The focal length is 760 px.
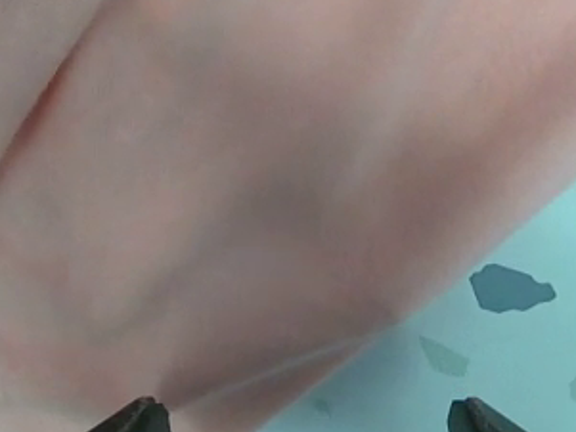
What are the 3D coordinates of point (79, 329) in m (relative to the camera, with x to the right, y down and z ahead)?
(-0.041, 0.023, 0.149)

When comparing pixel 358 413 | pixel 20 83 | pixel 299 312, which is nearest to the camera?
pixel 20 83

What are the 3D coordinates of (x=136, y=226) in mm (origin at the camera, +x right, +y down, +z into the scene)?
(-27, 2, 136)

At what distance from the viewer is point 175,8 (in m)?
0.127

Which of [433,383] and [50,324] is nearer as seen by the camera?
[50,324]

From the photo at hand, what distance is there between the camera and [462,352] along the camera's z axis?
16.6 cm

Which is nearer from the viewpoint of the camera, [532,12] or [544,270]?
[532,12]

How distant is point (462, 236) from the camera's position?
14.6cm

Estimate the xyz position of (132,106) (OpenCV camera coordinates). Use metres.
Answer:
(-0.026, -0.018, 0.131)

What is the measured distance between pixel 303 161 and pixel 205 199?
19 millimetres

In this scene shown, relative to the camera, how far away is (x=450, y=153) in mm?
140

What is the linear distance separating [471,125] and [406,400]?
67 mm

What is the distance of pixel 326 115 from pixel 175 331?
0.174 feet

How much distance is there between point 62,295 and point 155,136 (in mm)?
38

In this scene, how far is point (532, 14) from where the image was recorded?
0.434 feet

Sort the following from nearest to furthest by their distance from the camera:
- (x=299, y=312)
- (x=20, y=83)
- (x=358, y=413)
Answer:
(x=20, y=83) → (x=299, y=312) → (x=358, y=413)

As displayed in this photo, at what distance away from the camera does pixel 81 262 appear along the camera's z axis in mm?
142

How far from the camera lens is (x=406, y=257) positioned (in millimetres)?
148

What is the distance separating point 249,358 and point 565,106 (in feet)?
0.255

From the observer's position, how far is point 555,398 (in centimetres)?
17.4

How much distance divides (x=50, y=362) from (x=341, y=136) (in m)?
0.074

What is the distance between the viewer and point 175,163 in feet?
0.435
